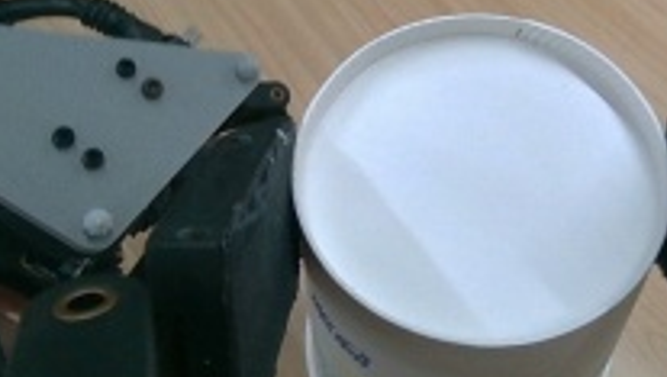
the top cup at 478,211/point 8,249 farther from lens: point 8,249
point 607,43 distance to camera (cm): 40.3
camera-to-point 156,8 distance (cm): 47.1
lens-to-point 204,359 distance (cm): 7.4
